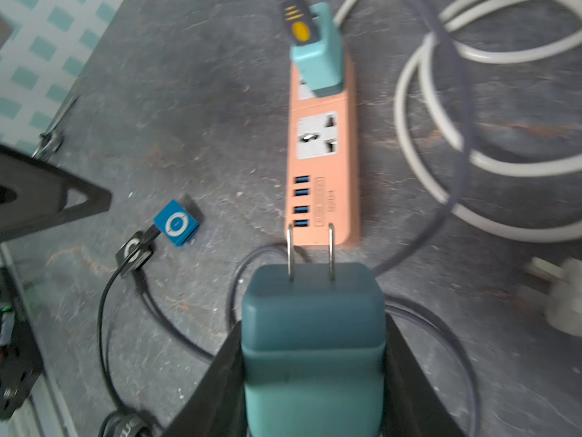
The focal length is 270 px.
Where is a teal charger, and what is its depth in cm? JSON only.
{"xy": [314, 319], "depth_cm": 7.3}
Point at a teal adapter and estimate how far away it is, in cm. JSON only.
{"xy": [317, 58], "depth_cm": 17.6}
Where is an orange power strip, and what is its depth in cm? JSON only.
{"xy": [322, 177], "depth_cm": 19.7}
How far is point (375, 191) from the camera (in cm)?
20.9
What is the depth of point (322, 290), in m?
0.08
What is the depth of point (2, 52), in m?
0.46
